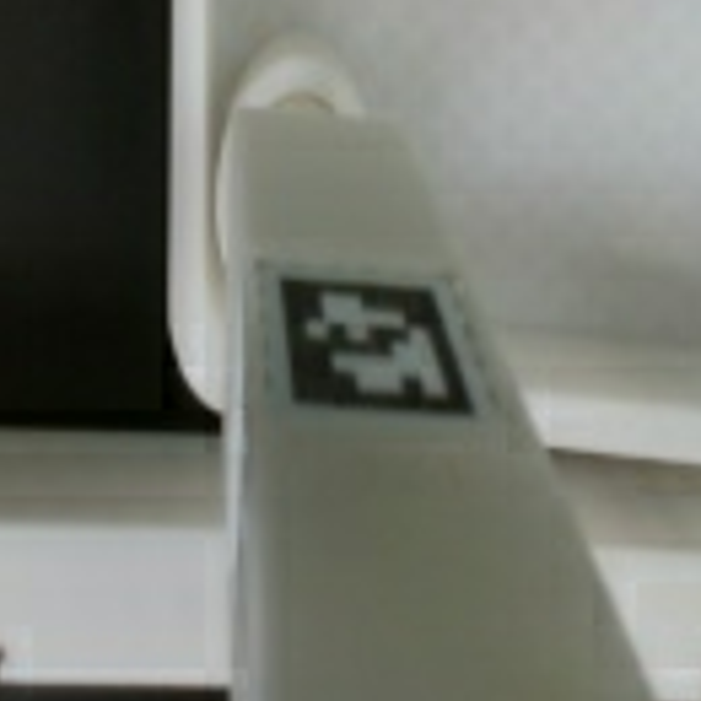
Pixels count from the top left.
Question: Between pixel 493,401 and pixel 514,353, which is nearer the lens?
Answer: Pixel 493,401

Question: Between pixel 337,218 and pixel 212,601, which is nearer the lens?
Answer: Pixel 337,218

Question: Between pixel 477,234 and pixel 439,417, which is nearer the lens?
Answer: Pixel 439,417

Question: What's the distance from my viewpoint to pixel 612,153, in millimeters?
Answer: Roughly 200 mm

